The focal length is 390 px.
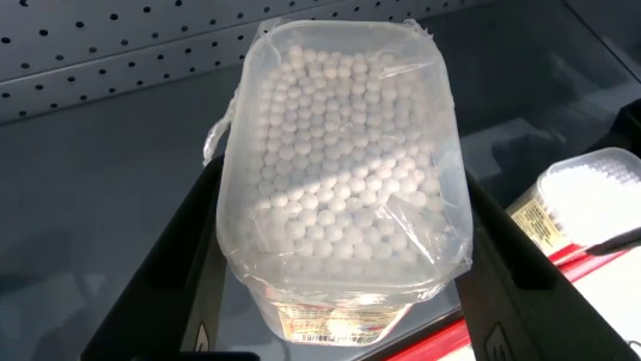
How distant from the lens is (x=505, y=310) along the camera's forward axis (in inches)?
3.40

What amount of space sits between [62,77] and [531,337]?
0.365 meters

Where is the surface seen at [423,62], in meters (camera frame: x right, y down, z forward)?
(0.034, -0.039, 0.130)

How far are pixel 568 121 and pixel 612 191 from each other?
0.151 metres

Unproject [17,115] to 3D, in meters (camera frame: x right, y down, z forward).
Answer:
(-0.259, -0.056, 0.322)

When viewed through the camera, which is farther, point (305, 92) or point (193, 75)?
point (193, 75)

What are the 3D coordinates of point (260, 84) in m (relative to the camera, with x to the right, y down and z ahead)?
(-0.019, -0.030, 0.123)

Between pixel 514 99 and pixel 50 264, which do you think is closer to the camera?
pixel 50 264

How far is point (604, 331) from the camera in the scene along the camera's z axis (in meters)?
0.077

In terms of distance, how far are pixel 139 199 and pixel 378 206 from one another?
0.269m

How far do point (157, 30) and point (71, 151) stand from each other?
4.96 inches

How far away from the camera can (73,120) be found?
33.6 centimetres

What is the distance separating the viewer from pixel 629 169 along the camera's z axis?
308 mm

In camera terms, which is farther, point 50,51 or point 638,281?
point 638,281

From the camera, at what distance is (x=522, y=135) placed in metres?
0.408

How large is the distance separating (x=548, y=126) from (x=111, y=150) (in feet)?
1.409

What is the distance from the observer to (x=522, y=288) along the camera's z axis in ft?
0.301

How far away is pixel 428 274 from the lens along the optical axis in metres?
0.095

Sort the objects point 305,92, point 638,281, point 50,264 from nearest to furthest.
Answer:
point 305,92
point 50,264
point 638,281

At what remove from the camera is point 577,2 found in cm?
52.8

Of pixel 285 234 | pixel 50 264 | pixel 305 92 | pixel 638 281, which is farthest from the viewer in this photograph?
pixel 638 281

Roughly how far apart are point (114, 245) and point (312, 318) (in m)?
0.237

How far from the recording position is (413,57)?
0.430 feet
